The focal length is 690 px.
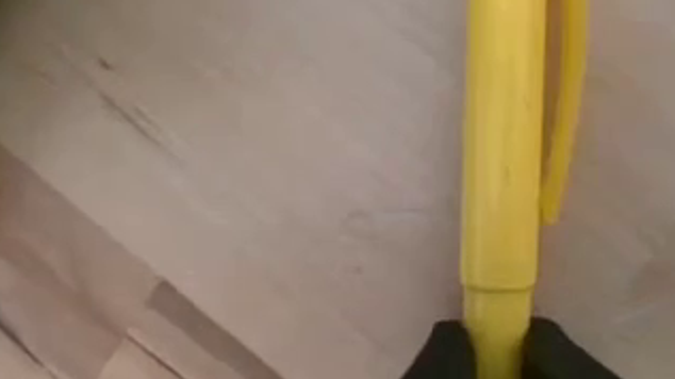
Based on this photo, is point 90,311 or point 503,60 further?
point 90,311

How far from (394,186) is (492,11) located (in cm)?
3.0

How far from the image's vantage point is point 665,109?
9.3 cm

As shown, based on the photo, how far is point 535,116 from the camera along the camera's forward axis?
94mm

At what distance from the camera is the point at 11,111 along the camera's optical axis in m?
0.125

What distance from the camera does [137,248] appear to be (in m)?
0.121

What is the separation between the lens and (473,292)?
98mm

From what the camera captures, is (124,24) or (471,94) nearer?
(471,94)

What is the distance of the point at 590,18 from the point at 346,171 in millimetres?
43

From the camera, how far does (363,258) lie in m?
0.109

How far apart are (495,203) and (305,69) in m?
0.036

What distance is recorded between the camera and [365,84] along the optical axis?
0.106m

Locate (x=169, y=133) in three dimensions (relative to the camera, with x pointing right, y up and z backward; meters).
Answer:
(-0.026, 0.009, -0.117)

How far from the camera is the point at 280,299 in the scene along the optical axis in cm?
11.4

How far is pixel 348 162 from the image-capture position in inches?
4.26

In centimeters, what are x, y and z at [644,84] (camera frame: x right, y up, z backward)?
(4.3, 1.5, -9.4)

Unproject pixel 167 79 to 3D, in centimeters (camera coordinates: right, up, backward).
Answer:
(-2.6, 1.7, -11.6)

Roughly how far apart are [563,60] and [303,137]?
0.041 m

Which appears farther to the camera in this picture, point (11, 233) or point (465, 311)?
point (11, 233)

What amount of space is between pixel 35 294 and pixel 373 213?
64 mm
